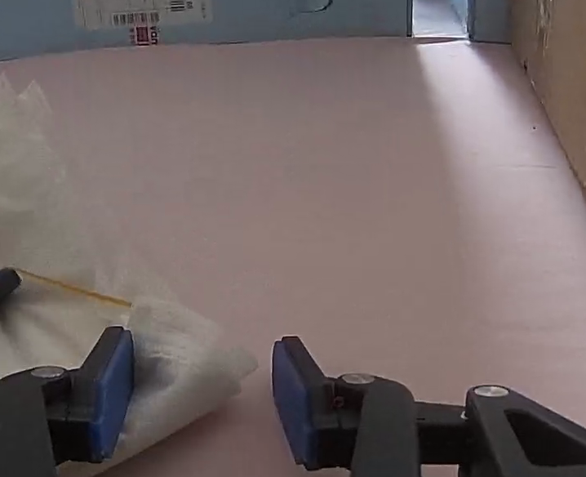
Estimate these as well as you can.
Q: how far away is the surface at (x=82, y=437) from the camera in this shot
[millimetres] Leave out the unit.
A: 93
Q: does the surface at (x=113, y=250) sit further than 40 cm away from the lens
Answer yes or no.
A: No.
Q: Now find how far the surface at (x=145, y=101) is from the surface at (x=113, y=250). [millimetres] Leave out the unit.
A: 237
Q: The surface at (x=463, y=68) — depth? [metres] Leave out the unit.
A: 0.426
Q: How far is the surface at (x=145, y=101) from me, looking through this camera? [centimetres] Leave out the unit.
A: 38.9
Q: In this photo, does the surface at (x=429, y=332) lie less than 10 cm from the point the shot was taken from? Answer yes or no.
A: No.
